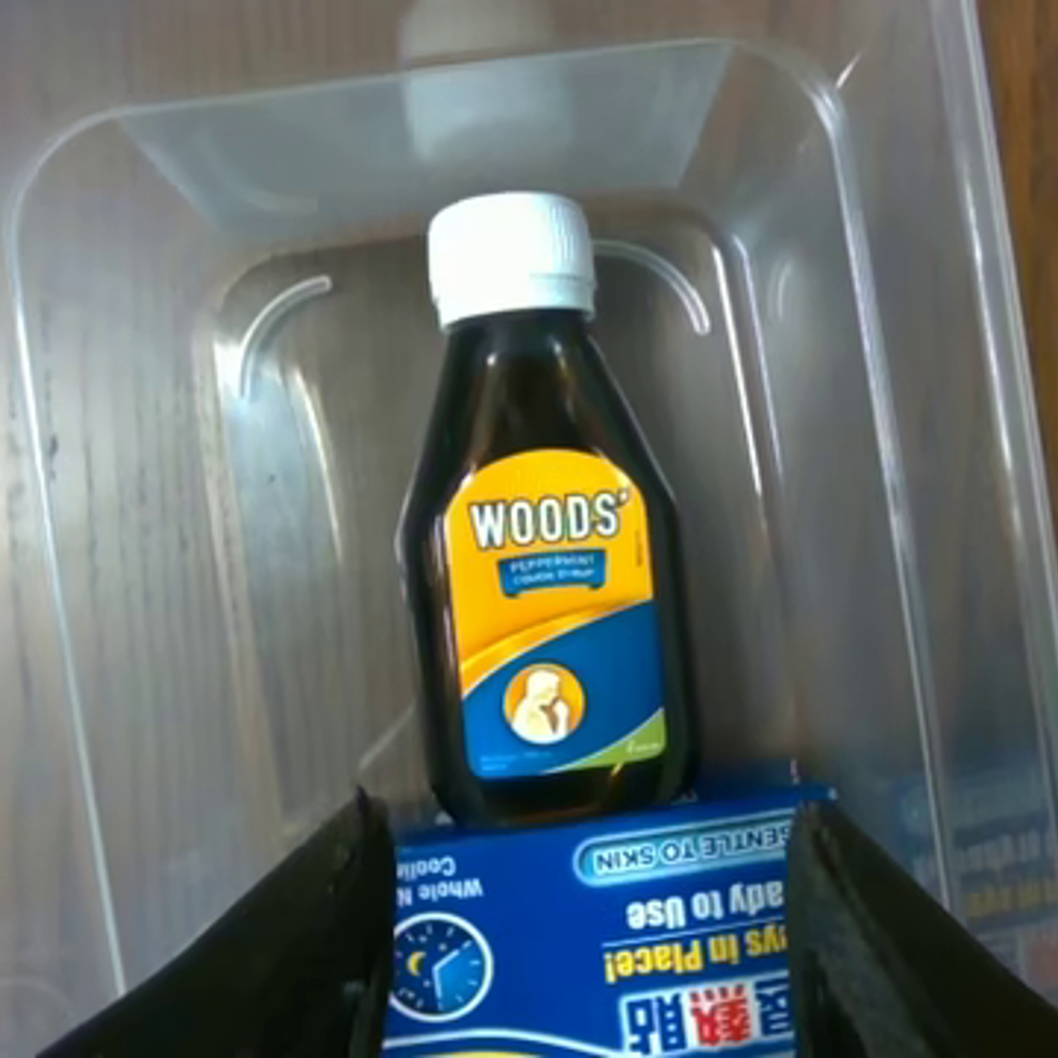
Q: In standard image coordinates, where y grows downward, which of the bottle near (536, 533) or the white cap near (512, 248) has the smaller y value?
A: the white cap
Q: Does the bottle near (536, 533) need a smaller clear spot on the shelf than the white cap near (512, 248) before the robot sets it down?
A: no
